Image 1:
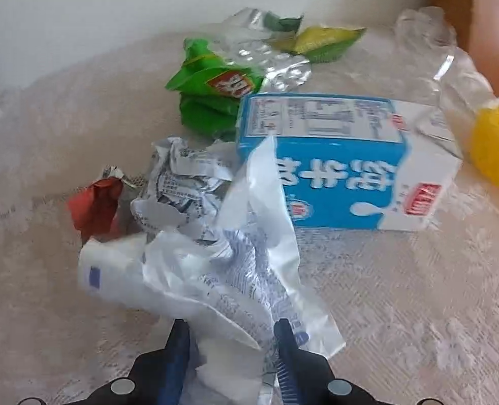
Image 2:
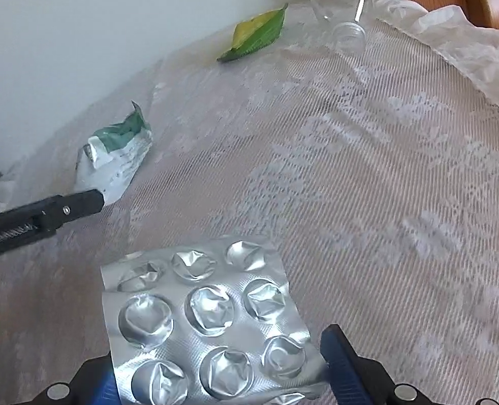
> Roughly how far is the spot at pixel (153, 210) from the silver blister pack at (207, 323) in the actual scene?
That's roughly 15.1 centimeters.
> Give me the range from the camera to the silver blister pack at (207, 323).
About 9.5 centimeters.
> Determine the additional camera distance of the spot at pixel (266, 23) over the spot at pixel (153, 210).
Just about 7.7 centimeters.
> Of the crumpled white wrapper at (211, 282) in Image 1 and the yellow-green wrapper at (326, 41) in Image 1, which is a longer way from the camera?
The yellow-green wrapper is deeper.
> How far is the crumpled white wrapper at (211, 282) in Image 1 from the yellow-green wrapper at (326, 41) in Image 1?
The distance is about 26.4 centimeters.
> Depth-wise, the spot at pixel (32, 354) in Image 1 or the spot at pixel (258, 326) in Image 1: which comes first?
The spot at pixel (258, 326) in Image 1 sits closer.
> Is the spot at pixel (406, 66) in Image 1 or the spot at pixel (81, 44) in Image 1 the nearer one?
Closer: the spot at pixel (406, 66) in Image 1
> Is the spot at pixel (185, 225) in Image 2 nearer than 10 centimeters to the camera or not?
nope
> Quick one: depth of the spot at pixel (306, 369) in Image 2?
9.2 centimeters.
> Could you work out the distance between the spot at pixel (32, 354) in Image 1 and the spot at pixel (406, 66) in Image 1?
Best guess: 41.0 centimeters.
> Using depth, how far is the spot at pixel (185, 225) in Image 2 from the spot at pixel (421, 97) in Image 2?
19.7 centimeters or so.
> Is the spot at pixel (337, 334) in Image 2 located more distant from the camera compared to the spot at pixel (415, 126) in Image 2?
nope
